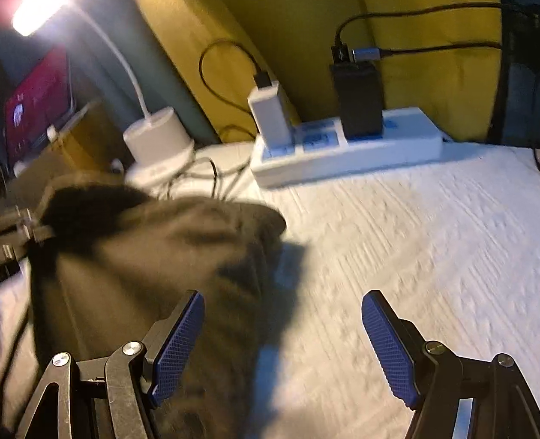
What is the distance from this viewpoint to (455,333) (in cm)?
11.2

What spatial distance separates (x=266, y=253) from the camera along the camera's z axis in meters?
0.18

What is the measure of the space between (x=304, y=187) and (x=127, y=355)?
20.4cm

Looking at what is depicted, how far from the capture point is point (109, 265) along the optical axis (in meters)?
0.15

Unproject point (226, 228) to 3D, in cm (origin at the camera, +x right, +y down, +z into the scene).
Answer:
(-2.8, 0.5, 16.6)

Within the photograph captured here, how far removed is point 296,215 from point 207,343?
0.13 metres

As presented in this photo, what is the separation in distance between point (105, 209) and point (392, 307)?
0.21m

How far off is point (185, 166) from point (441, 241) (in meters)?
0.30

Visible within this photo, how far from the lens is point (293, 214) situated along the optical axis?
0.22 metres

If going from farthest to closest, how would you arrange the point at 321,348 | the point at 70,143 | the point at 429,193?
the point at 70,143
the point at 429,193
the point at 321,348

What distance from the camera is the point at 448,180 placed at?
7.40 inches

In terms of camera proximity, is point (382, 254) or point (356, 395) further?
point (382, 254)

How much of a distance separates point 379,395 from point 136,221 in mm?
191

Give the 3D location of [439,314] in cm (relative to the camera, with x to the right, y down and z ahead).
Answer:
(9.9, 5.5, 12.4)

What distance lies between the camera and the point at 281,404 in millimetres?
121

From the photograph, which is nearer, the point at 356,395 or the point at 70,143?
the point at 356,395

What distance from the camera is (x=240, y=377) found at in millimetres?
129

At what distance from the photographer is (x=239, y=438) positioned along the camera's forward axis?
0.11 metres

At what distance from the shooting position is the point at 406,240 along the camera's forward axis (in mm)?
167

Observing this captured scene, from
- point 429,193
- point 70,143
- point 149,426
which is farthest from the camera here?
point 70,143

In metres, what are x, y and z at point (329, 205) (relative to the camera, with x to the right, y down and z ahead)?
(0.049, -0.012, 0.214)

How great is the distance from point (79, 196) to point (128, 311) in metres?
0.09

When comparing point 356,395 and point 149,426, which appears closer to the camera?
point 149,426
